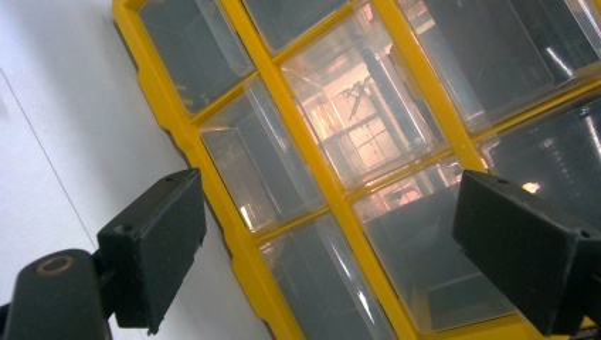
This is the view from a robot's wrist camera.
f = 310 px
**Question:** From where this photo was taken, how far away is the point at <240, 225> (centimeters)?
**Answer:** 27.4 centimeters

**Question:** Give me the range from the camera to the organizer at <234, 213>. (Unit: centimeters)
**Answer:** 27.6 centimeters

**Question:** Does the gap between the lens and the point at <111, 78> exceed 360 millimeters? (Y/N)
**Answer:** N

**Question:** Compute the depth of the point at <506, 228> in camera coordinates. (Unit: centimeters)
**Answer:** 7.6 centimeters

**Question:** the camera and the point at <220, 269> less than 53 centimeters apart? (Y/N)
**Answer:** Y

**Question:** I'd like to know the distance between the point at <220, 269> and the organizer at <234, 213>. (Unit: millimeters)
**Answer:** 50 millimeters

